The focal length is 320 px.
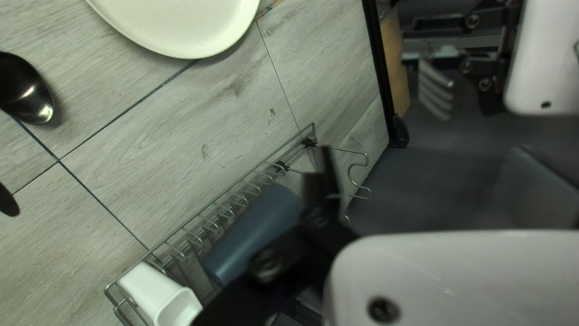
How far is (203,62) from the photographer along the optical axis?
409mm

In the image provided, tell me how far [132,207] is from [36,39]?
18.8 cm

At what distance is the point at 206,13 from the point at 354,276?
40.4 centimetres

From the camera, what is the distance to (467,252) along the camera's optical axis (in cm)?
7.7

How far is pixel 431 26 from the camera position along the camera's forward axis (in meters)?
0.233

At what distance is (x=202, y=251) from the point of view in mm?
455

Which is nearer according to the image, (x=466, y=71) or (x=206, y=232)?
(x=466, y=71)

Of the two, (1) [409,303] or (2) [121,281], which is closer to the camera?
(1) [409,303]

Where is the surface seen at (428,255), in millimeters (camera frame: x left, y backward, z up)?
(-34, -77, -23)

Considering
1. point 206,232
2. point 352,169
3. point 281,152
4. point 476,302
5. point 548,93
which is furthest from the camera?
point 352,169

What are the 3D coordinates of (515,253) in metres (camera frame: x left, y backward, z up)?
(-0.055, -0.077, -0.022)

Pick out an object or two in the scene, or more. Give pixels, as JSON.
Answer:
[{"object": "wire rack", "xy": [207, 209]}]

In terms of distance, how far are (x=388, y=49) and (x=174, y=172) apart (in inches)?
24.15

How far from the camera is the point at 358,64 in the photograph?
68.9 cm

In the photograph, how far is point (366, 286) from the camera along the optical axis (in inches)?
2.82

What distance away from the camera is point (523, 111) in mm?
228

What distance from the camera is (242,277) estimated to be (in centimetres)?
9.8

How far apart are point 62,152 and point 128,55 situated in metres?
0.118
